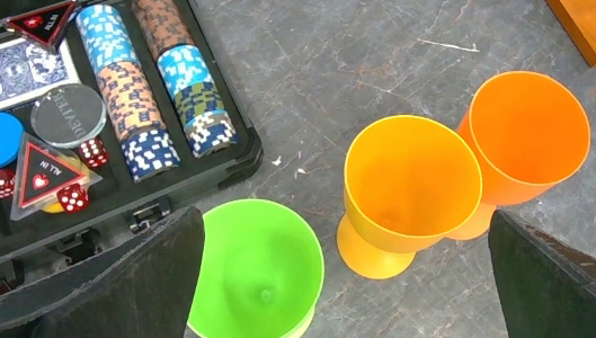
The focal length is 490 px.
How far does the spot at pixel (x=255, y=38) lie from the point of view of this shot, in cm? about 52.8cm
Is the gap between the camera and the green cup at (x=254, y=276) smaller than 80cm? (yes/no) yes
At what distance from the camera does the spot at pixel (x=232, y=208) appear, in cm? about 29.0cm
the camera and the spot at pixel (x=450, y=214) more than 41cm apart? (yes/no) no
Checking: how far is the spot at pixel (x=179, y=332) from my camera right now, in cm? about 13.4cm
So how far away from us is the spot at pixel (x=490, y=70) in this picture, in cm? about 50.9cm
